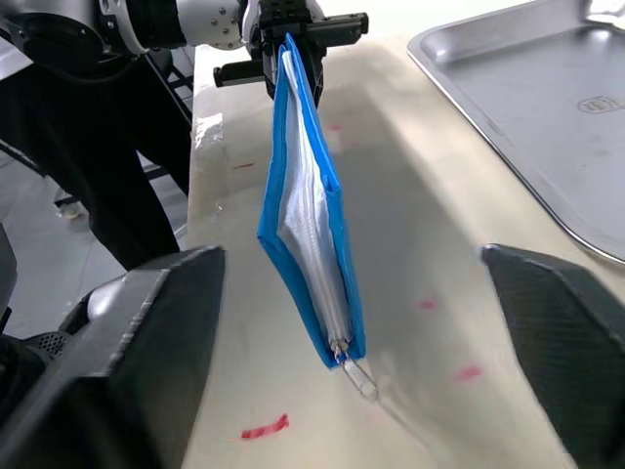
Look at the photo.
Calculate the distance from point <82, 175> to point <197, 117>. Report lengths in centimeters.
Answer: Around 49.9 centimeters.
Calculate the distance from point <192, 264> to point <299, 286>. Report lengths in centimeters.
Answer: Around 5.3 centimeters.
Calculate the distance from point <587, 105> to point <407, 200>. Report lengths in centimeters.
Answer: Around 15.6 centimeters.
What is the distance between the camera and point <299, 286>? Report lengths in centimeters.
Answer: I'd say 12.7 centimeters.
Find the depth of point <407, 200>. Report lengths in centimeters.
Answer: Estimated at 24.3 centimeters.
